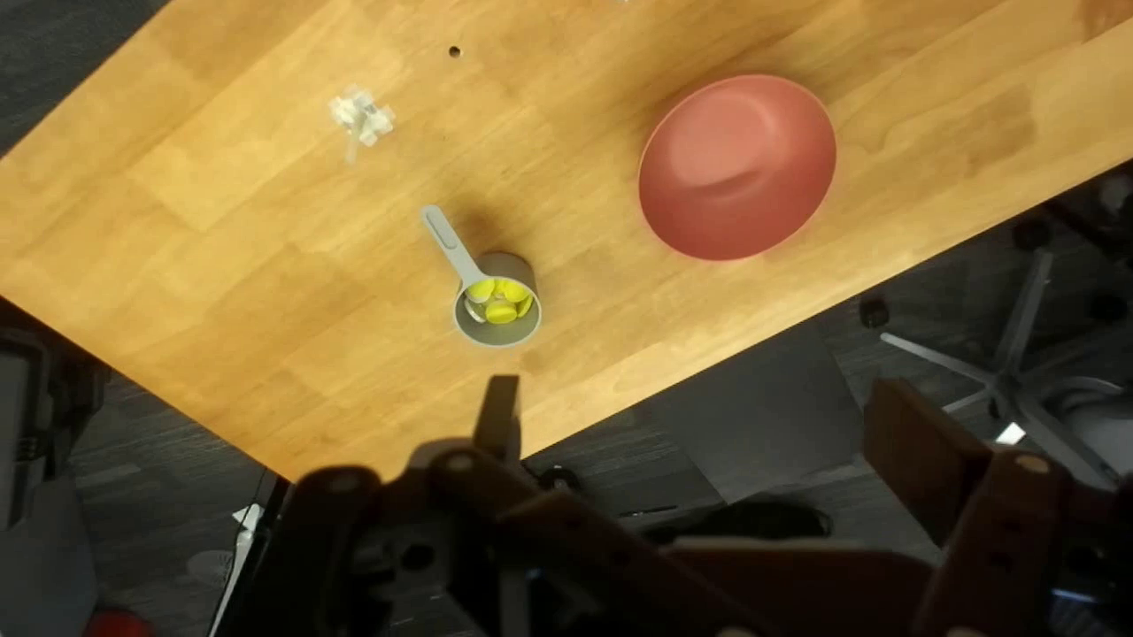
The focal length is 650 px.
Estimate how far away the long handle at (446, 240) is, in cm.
58.6
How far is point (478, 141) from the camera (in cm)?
58.1
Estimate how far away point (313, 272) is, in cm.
65.6
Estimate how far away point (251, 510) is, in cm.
184.4
